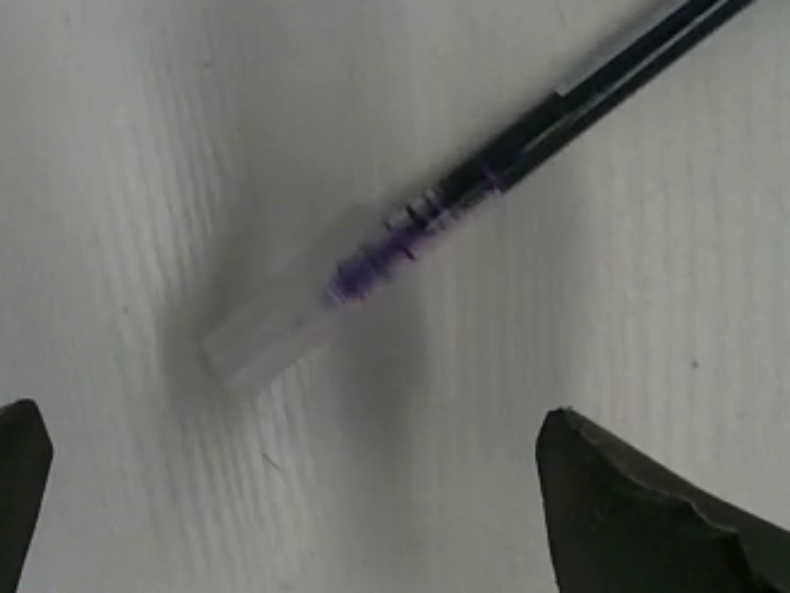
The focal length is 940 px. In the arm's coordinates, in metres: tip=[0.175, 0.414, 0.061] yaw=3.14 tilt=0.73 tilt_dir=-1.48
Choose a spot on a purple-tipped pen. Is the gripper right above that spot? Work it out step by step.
Purple-tipped pen: at (534, 138)
Going straight down, the gripper lands at: (315, 371)
Offset right in the picture: about 0.041 m
Offset up in the picture: about 0.047 m
Picture right, in the arm's axes = (cos(yaw), sin(yaw)) = (cos(3.14), sin(3.14)) = (-1.000, 0.002)
Picture up, in the arm's axes = (-sin(yaw), cos(yaw)) = (-0.002, -1.000)
Move = offset right * picture right + offset up * picture up = 0.041 * (-1.000, 0.002) + 0.047 * (-0.002, -1.000) = (-0.041, -0.047) m
New position = tip + move = (0.175, 0.414) + (-0.041, -0.047) = (0.134, 0.367) m
Length of the move = sqrt((-0.041)^2 + (-0.047)^2) = 0.062 m
Lined up (within 0.02 m)? 0.062 >= 0.02, so no
